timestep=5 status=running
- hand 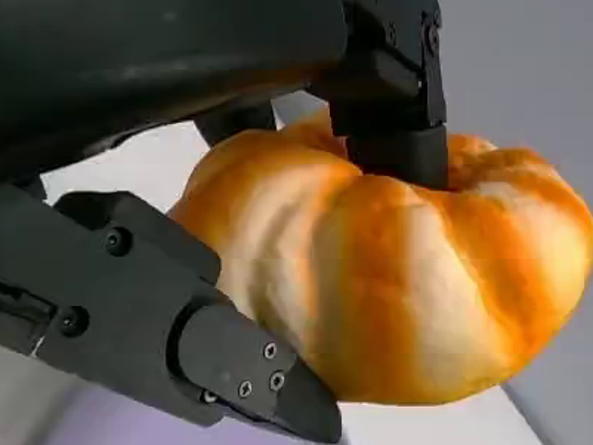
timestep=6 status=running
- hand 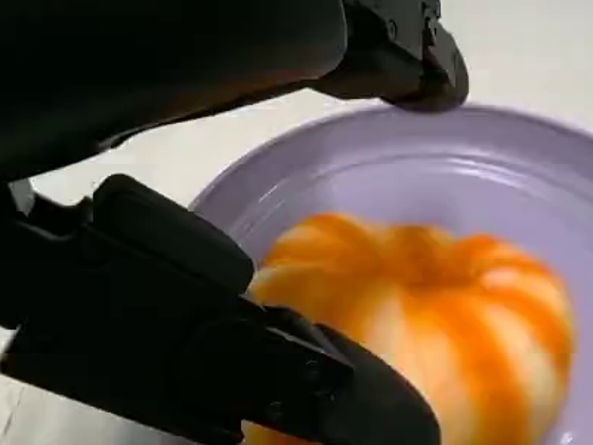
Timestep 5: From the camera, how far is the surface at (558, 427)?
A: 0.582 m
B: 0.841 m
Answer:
A
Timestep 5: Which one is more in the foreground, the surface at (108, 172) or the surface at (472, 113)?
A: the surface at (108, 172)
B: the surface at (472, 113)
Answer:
A
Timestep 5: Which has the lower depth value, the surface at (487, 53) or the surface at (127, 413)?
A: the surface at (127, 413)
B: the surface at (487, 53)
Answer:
A
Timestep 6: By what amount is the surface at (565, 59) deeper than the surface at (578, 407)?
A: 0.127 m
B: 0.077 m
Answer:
A
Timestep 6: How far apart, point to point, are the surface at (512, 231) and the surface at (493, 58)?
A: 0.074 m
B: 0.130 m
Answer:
B
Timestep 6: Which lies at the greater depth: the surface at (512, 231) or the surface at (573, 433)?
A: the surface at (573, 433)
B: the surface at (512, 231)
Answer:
B
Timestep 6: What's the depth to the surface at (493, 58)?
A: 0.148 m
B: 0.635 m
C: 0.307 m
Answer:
C
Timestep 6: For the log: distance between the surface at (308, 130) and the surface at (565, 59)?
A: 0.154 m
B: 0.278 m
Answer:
A
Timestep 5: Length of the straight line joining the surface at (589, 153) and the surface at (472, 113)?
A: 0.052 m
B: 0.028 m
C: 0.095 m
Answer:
C
